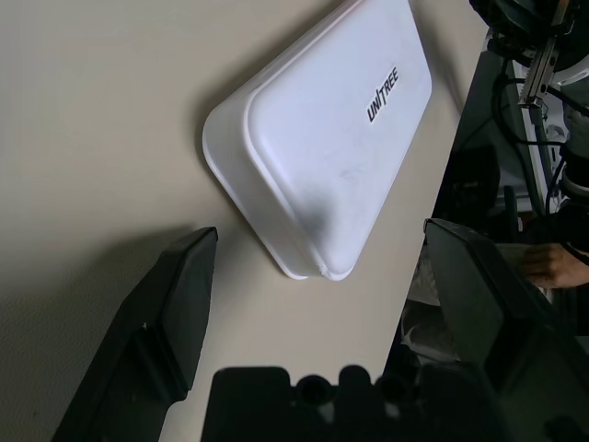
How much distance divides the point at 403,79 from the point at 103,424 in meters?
0.22

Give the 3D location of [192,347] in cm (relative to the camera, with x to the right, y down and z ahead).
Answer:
(-2.7, 3.3, 9.5)

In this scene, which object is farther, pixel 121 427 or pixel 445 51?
pixel 445 51

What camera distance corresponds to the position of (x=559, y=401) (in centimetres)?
6.4

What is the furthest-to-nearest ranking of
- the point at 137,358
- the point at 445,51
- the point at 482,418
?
the point at 445,51 > the point at 137,358 > the point at 482,418

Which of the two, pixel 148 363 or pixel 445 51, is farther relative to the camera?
pixel 445 51

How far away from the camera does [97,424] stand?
0.06m

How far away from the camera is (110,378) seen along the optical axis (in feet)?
0.22

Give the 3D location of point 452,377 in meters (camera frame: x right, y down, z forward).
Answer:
(0.027, 0.026, 0.061)

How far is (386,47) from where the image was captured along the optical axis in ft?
0.67

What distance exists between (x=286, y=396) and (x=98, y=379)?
35 millimetres

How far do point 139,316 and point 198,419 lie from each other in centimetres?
6.3

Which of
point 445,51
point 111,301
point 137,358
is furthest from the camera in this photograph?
point 445,51

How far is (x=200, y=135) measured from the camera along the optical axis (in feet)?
0.41

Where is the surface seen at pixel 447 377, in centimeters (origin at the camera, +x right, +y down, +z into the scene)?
(2.6, 2.6, 6.1)

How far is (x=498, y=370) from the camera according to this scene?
78mm

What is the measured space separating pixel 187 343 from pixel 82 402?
30 millimetres

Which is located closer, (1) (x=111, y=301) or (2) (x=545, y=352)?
(2) (x=545, y=352)

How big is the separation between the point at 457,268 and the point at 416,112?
160 millimetres

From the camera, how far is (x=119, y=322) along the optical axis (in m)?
0.08

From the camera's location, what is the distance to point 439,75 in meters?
0.35

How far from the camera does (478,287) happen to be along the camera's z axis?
0.09m
